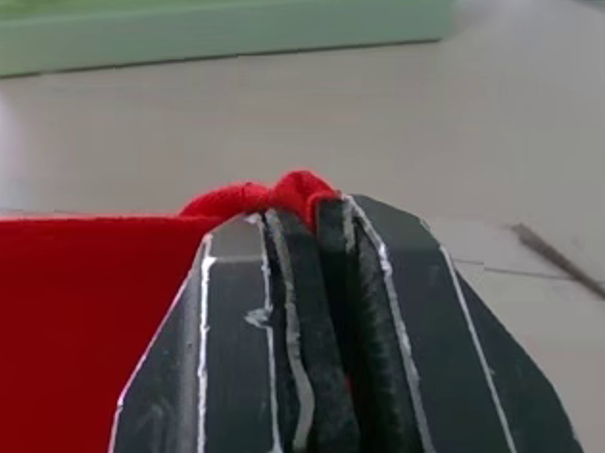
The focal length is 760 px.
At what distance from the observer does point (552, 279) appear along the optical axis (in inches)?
10.34

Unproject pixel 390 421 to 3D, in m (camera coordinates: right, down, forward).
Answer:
(0.007, 0.016, 0.063)

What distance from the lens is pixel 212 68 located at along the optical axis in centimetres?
39.4

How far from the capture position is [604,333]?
24.4 centimetres

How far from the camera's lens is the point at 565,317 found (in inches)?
9.81

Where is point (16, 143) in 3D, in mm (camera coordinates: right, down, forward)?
(-131, -38, 333)

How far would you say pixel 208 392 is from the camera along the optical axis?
0.062 m

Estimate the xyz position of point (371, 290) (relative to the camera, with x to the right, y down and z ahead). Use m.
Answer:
(0.006, 0.006, 0.074)

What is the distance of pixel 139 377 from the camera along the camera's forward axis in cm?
6.7

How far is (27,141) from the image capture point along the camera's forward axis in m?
0.335

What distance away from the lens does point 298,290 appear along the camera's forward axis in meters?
0.075

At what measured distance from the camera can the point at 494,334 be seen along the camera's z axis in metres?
0.070

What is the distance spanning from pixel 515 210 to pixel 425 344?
0.778 feet
